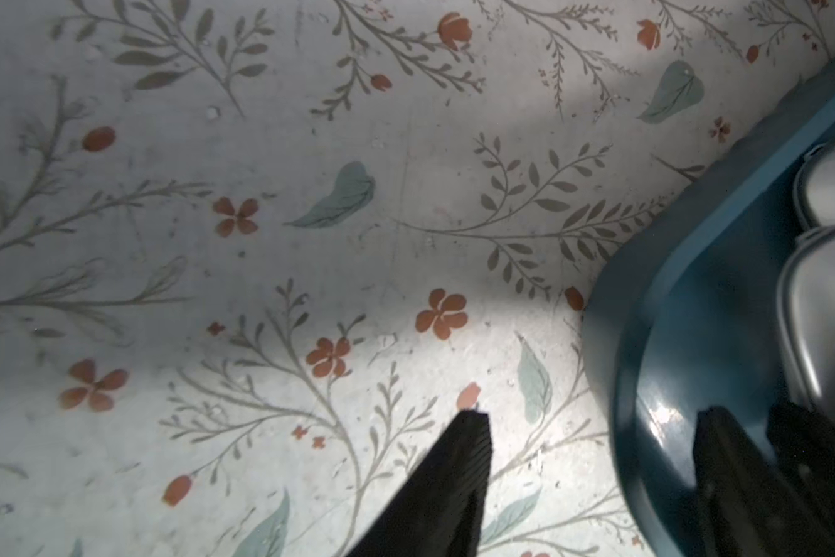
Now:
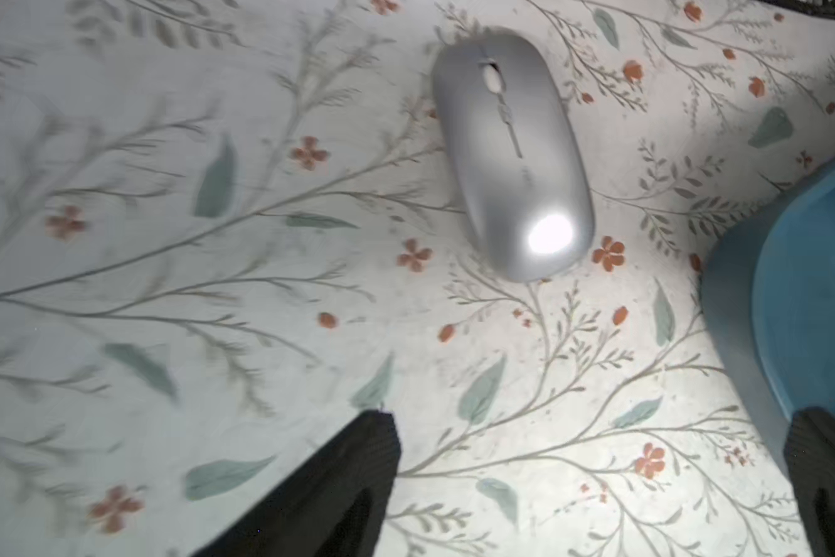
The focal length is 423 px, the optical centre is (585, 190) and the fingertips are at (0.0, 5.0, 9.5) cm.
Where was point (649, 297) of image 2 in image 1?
[510, 361]
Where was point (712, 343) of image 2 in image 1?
[600, 407]
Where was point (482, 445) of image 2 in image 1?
out of view
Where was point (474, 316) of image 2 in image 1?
[226, 454]
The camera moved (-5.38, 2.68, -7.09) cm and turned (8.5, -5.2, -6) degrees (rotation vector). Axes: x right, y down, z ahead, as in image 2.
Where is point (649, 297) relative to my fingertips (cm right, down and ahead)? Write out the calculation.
Match in image 1: (510, 361)
Lens distortion: small
Without the rotation = (510, 361) rotated by (-8.5, 5.2, 6) degrees = (523, 428)
Disparity in y = 428 - 297 = 131 px
Pixels from centre = 428 - 190 = 238 px
Depth = (focal length · move down - pixels from centre · move ahead) / disparity = (423 · 2.68 - 238 · (-7.09)) / 131 = (1133.64 - (-1687.42)) / 131 = 2821.06 / 131 = 21.5 cm
Right of the camera ≈ 3.3 cm
Down from the camera ≈ 5.1 cm
From the fingertips = (right, down, depth) - fingertips = (3.3, 5.1, 21.5) - (0.0, 5.0, 9.5) = (3.3, 0.1, 12.0) cm
Between the fingers? no
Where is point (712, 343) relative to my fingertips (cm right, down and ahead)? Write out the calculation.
Match in image 1: (600, 407)
Lens distortion: small
Without the rotation = (600, 407) rotated by (-8.5, 5.2, 6) degrees = (613, 497)
Disparity in y = 497 - 343 = 154 px
Pixels from centre = 497 - 190 = 307 px
Depth = (focal length · move down - pixels from centre · move ahead) / disparity = (423 · 2.68 - 307 · (-7.09)) / 154 = (1133.64 - (-2176.63)) / 154 = 3310.27 / 154 = 21.5 cm
Right of the camera ≈ 6.5 cm
Down from the camera ≈ 7.3 cm
From the fingertips = (right, down, depth) - fingertips = (6.5, 7.3, 21.5) - (0.0, 5.0, 9.5) = (6.5, 2.3, 12.0) cm
Between the fingers? no
